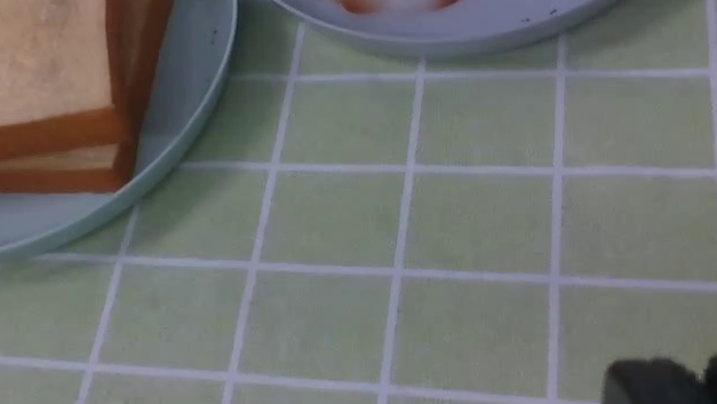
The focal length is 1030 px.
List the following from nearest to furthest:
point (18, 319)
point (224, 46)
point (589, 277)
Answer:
point (589, 277) → point (18, 319) → point (224, 46)

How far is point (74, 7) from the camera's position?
35.9 cm

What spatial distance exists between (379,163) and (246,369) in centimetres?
8.5

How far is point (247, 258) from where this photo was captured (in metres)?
0.345

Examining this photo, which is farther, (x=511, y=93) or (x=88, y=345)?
(x=511, y=93)

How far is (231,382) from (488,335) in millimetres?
80

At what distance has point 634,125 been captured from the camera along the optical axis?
348 mm

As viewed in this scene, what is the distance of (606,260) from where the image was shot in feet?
1.061

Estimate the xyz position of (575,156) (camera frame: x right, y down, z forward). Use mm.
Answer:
(70, -15, 345)

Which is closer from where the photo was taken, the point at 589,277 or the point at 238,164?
the point at 589,277

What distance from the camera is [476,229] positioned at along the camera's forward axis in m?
0.337

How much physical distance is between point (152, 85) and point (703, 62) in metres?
0.196

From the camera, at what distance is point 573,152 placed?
34.6 cm

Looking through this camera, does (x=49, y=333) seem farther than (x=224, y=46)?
No

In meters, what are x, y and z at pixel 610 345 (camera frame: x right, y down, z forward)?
(0.072, 0.041, 0.309)

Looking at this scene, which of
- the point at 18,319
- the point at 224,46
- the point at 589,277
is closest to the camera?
the point at 589,277

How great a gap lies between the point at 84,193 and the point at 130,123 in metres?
0.031

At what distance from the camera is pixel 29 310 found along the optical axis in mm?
348

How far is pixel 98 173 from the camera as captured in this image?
354 millimetres

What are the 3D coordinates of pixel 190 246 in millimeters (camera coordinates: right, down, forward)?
(-57, 15, 351)

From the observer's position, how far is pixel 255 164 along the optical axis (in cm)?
36.5

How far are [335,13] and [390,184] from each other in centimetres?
7.9

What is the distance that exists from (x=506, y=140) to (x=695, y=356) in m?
0.093
